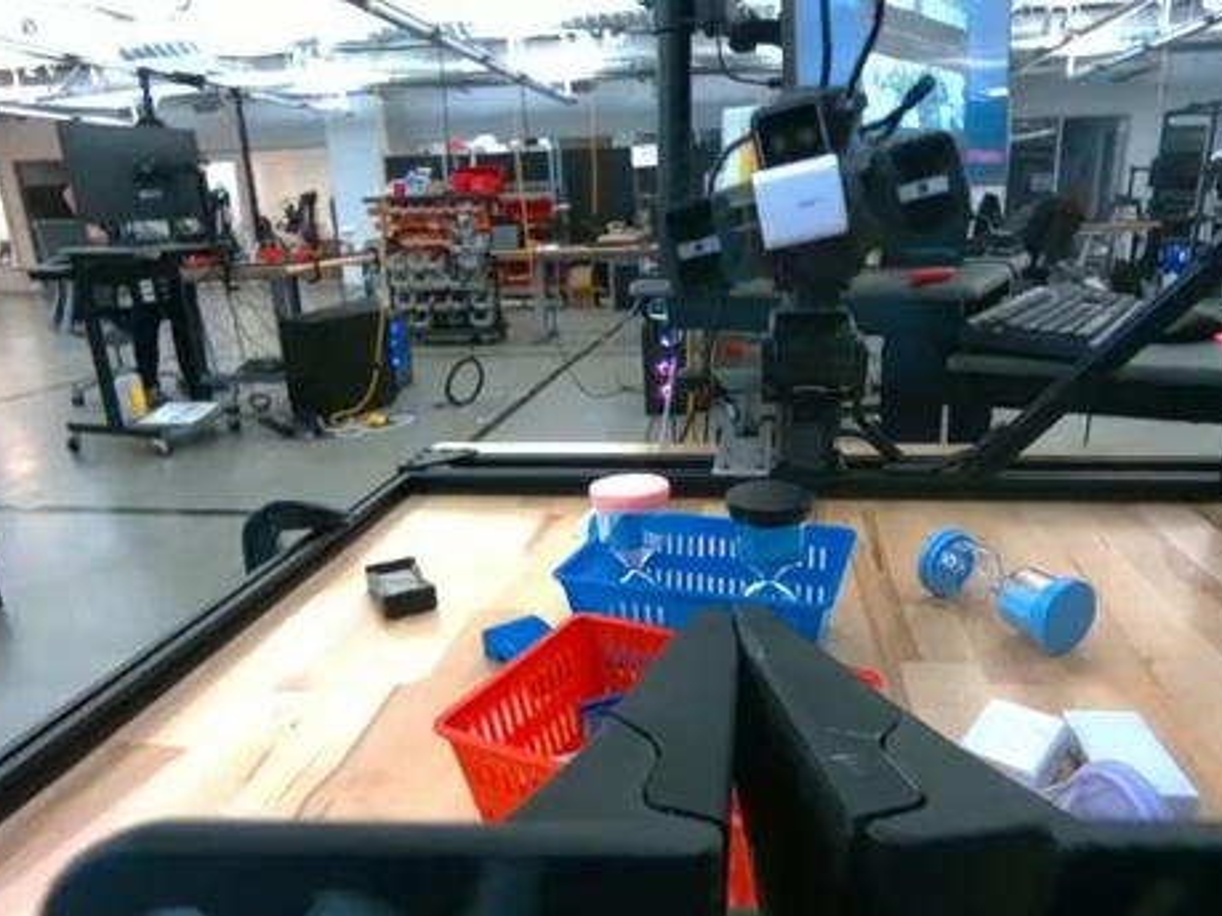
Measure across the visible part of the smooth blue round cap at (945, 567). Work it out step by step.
Real span ≈ 4.2 cm
Edges: (945, 528), (945, 595)
Apparent span = 595 - 528 = 67 px
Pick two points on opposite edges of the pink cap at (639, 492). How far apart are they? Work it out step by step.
Real span ≈ 4.3 cm
Edges: (589, 492), (669, 492)
Apparent span = 669 - 589 = 80 px
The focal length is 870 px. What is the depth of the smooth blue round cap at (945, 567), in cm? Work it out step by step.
Distance = focal length * real span / apparent span = 870 * 4.2 / 67 = 54.5 cm
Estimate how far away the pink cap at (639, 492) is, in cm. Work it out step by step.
Distance = focal length * real span / apparent span = 870 * 4.3 / 80 = 46.8 cm
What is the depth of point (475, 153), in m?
4.95
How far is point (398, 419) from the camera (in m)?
4.33
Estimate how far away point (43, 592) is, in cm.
259.9
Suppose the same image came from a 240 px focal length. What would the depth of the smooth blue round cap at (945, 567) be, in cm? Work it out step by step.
Distance = focal length * real span / apparent span = 240 * 4.2 / 67 = 15.0 cm
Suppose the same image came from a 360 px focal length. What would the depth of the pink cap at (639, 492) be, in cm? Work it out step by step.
Distance = focal length * real span / apparent span = 360 * 4.3 / 80 = 19.4 cm
